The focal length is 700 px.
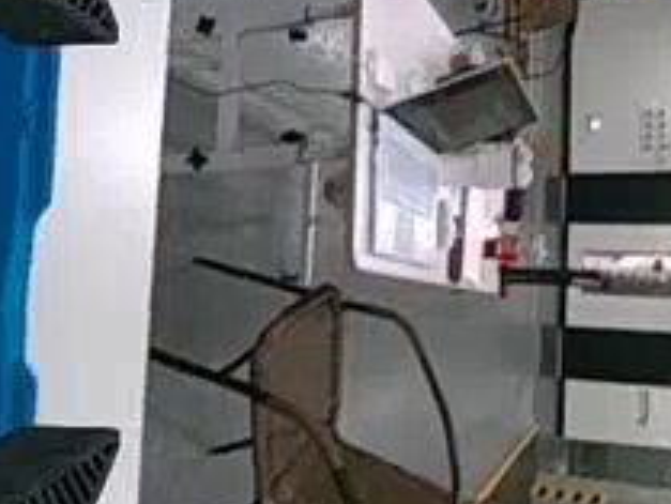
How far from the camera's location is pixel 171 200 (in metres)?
1.80

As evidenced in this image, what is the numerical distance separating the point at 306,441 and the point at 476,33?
11.817ft

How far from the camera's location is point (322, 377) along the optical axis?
1692 millimetres

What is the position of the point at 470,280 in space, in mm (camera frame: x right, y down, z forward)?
(345, 73, 1765)

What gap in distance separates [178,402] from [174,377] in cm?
7.2

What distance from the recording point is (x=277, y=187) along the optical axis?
229.4 centimetres

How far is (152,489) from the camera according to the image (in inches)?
72.09

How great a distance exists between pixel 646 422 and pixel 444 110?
767.8 cm

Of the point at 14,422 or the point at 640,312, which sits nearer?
the point at 14,422

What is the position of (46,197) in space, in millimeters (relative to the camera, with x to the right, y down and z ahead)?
(-147, -28, 362)

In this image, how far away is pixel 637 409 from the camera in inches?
309.00

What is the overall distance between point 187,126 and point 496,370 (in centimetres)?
458.2

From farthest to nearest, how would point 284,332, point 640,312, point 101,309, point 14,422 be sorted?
point 640,312
point 284,332
point 101,309
point 14,422

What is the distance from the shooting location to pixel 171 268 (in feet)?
5.92

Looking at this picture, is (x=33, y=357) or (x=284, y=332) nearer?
(x=33, y=357)

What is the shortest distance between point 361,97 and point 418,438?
10.549 ft

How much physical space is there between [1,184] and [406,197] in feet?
3.19

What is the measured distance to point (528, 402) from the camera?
24.222ft

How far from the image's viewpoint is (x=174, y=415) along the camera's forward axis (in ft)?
6.25

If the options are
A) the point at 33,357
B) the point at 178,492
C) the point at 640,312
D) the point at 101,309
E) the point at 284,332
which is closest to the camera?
the point at 33,357

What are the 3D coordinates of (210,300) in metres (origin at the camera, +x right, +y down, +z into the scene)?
(-0.344, 0.132, 1.957)

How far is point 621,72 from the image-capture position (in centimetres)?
787.4

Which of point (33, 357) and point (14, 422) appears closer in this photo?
point (14, 422)
